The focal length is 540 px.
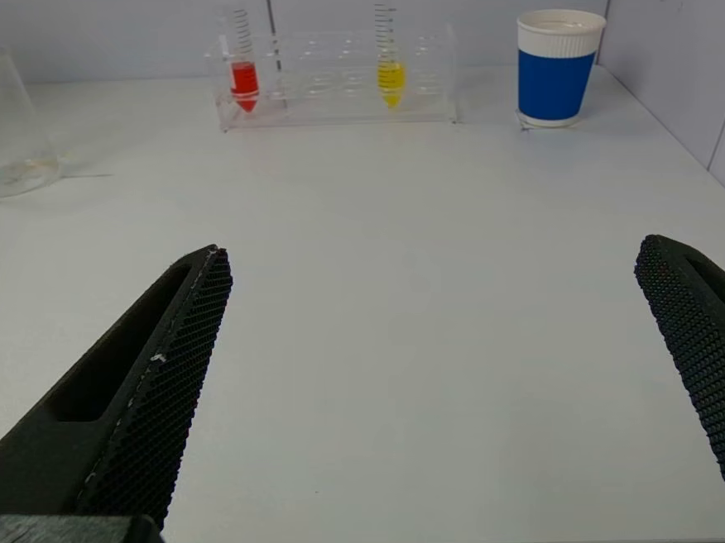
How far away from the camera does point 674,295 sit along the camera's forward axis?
10.4cm

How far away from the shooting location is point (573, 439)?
241 mm

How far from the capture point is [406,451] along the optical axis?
0.801ft

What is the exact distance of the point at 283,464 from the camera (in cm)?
24.4

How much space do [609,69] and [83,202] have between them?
0.584m

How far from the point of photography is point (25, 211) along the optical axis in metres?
0.446

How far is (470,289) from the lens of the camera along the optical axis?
331 mm

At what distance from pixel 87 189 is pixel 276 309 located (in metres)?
0.248

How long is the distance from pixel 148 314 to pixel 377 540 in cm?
15.6

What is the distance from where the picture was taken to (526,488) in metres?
0.224

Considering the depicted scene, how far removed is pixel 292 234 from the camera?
393 mm

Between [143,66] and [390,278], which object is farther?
[143,66]

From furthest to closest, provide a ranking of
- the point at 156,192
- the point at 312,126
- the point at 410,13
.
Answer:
the point at 410,13, the point at 312,126, the point at 156,192

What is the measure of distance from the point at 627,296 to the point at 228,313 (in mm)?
240

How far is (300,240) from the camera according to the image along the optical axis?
38.7 cm

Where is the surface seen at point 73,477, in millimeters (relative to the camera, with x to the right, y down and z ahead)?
(-37, 26, 70)

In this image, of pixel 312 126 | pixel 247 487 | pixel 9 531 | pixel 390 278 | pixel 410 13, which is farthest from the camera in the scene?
pixel 410 13

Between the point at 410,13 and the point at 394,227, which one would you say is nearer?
the point at 394,227

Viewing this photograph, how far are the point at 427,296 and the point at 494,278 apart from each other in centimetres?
4.6

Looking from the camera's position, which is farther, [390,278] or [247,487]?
[390,278]

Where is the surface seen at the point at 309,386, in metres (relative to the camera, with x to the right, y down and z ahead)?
(-0.027, 0.059, 0.279)

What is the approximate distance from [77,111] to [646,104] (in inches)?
24.29

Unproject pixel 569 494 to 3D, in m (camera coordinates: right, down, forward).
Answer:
(0.088, 0.094, 0.221)
